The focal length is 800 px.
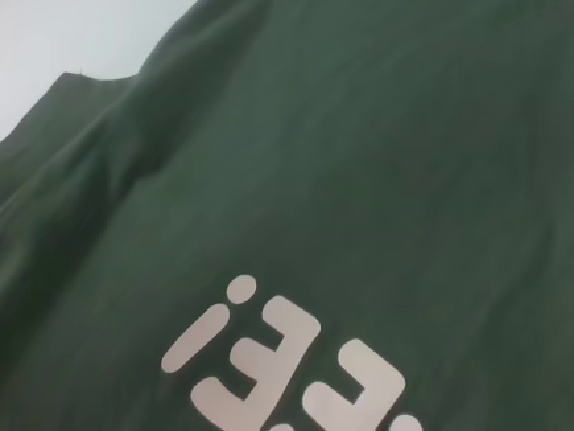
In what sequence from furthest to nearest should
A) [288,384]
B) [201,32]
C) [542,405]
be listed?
[201,32] → [288,384] → [542,405]

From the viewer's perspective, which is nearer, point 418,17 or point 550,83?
point 550,83

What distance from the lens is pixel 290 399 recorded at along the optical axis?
0.30 m

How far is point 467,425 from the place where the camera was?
27.0 centimetres

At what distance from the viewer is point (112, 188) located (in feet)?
1.33

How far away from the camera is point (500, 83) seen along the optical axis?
353 mm

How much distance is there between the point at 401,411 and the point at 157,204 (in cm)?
16.7

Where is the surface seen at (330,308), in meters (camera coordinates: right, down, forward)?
(0.017, 0.037, 0.319)

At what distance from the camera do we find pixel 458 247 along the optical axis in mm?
311

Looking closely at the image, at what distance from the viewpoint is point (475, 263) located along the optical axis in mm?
304

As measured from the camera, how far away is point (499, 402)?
27.0 centimetres

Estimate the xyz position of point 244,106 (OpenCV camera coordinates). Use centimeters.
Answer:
(-2.2, -5.6, 40.9)

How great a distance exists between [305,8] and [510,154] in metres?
0.17

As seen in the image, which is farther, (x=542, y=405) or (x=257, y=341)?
(x=257, y=341)

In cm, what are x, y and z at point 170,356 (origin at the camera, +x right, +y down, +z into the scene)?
(-4.8, 5.8, 33.7)

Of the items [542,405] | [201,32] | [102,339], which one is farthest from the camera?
[201,32]

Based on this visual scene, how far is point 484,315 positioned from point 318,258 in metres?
0.08

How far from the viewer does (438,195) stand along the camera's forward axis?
1.082 feet

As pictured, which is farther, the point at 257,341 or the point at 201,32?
the point at 201,32

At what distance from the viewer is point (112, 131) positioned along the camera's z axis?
422mm

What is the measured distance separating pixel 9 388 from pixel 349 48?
8.91 inches

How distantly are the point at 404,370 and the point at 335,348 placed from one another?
3.0 centimetres

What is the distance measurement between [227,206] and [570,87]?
161mm
